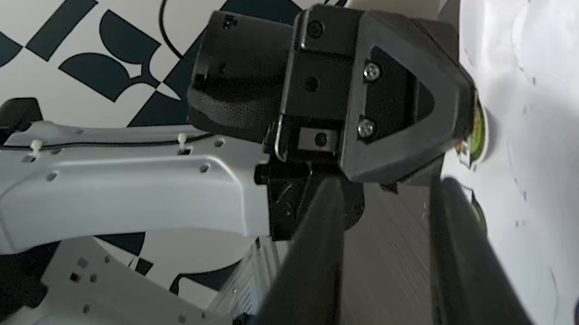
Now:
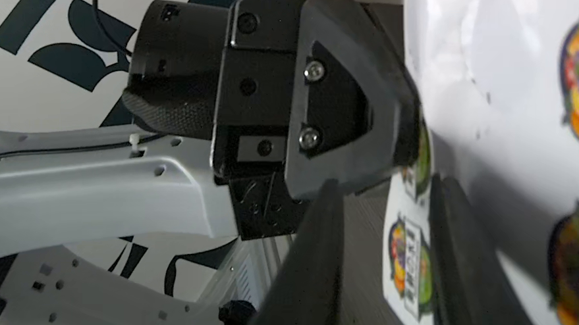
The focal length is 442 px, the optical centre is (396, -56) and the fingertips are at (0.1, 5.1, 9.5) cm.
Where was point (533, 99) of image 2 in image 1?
[569, 78]
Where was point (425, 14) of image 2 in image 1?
[482, 20]
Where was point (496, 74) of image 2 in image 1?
[540, 62]
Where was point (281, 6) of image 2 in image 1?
[342, 16]
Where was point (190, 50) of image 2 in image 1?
[246, 57]
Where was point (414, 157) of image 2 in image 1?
[470, 131]
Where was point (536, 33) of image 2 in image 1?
[572, 30]
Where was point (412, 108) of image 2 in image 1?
[469, 93]
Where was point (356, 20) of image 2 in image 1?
[411, 28]
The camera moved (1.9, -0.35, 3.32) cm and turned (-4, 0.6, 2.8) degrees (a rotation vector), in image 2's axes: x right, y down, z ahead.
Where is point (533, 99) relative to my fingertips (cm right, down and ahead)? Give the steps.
In image 1: (569, 78)
Lens distortion: small
Corrected for the turn = (569, 78) rotated by (4, -0.6, -2.8) degrees = (566, 36)
Shift in y = 36 - 99 = -63 px
Pixels from centre = 36 - (-56) = 92 px
Depth = (focal length * move down - pixels from centre * move ahead) / shift = (442 * (-0.35) - 92 * 3.32) / (-63) = (-154.7 - 305.44) / (-63) = -460.14 / (-63) = 7.3 cm
Right of the camera ~ 2.3 cm
Down from the camera ~ 2.4 cm
From the fingertips = (right, down, depth) - fingertips = (2.3, 2.4, 7.3) - (0.1, 5.1, 9.5) = (2.2, -2.7, -2.2) cm
Is that point where the fingertips would close? no
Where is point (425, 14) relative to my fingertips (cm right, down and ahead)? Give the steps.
In image 1: (482, 20)
Lens distortion: small
Corrected for the turn = (482, 20) rotated by (4, -0.6, -2.8) degrees = (479, -16)
Shift in x = 479 - 425 = 54 px
Pixels from centre = 479 - 396 = 83 px
Depth = (focal length * move right - pixels from centre * move ahead) / shift = (442 * 1.9 - 83 * 3.32) / 54 = (839.8 - 275.56) / 54 = 564.24 / 54 = 10.4 cm
Right of the camera = (x - centre x) * depth / focal length = (425 - 396) * 10.4 / 442 = 0.7 cm
Down from the camera = (y - centre y) * depth / focal length = (14 - (-56)) * 10.4 / 442 = 1.6 cm
From the fingertips = (right, down, depth) - fingertips = (0.7, 1.6, 10.4) - (0.1, 5.1, 9.5) = (0.6, -3.5, 0.9) cm
Is that point where the fingertips would close? no
